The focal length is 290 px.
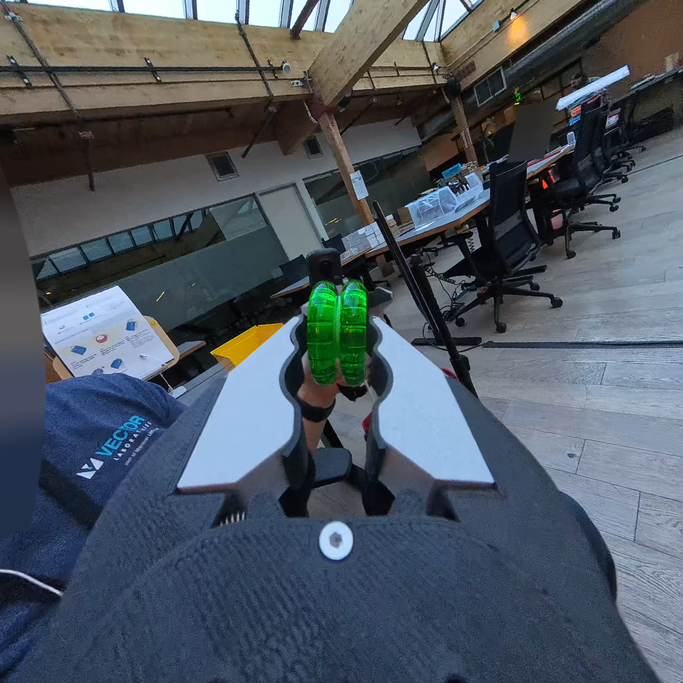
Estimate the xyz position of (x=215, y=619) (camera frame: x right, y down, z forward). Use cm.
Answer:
(-1.8, 4.1, 4.2)

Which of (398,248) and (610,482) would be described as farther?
(610,482)

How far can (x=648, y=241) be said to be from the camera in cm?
215.3

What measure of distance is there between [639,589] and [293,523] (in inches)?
42.95

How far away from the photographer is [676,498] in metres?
0.789

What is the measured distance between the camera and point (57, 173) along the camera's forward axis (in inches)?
142.69

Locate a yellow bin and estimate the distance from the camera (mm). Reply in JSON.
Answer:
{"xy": [244, 343], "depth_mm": 1188}

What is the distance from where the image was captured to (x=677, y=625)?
1.991ft

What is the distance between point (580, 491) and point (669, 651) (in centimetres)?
37.2

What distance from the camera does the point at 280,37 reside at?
420.4 cm

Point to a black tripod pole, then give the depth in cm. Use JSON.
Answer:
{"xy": [417, 295], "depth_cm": 62.1}

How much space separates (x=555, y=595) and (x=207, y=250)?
17.914 ft

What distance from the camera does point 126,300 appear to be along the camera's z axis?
3.739 feet

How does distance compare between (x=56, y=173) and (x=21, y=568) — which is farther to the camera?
(x=56, y=173)

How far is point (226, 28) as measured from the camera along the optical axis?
146.50 inches

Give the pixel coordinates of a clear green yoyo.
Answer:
[337, 332]

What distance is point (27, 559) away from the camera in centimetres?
22.9

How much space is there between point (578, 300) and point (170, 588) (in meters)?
2.433

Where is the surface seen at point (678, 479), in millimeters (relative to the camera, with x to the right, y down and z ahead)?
(966, 396, 822)

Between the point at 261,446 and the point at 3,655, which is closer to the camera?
the point at 261,446
